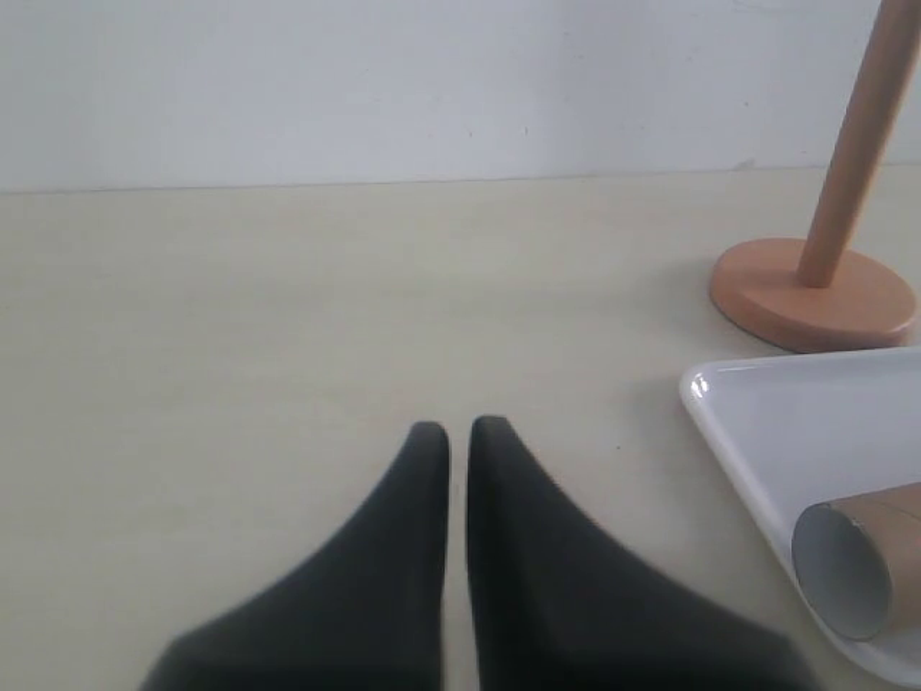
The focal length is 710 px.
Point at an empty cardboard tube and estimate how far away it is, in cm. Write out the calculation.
Pixel: (865, 556)
Edges: (856, 495), (856, 639)
Span in the image = 639 - 495 = 144 px
Real span ≈ 5.5 cm
Depth = focal length * real span / span in the image = 710 * 5.5 / 144 = 27.1 cm
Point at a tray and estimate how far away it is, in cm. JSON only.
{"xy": [750, 419], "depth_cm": 39.5}
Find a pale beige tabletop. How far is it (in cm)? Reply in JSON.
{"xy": [288, 318], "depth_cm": 48.6}
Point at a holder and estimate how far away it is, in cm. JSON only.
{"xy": [812, 288], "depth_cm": 48.5}
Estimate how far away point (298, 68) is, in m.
0.62
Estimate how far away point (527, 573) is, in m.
0.07
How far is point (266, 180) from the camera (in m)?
0.68
